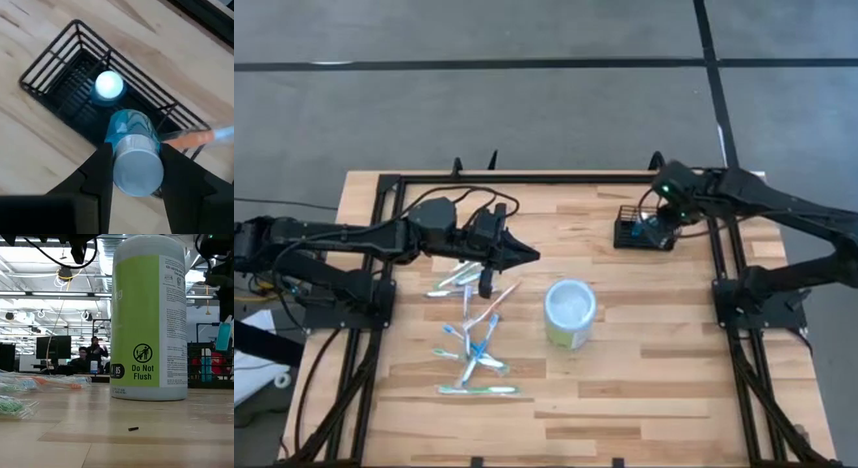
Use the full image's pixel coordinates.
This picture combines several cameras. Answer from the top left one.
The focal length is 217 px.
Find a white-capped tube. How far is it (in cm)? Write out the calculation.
Pixel: (108, 84)
Endpoints: (94, 82), (121, 96)
Size in the image = √((121 − 94)² + (96 − 82)²) = 30 px
Real size ≈ 2.5 cm
Depth = focal length × real size ÷ size in the image = 217 × 2.5 ÷ 30 = 18.1 cm
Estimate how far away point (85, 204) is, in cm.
4.8
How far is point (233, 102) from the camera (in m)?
0.289
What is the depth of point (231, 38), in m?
0.280
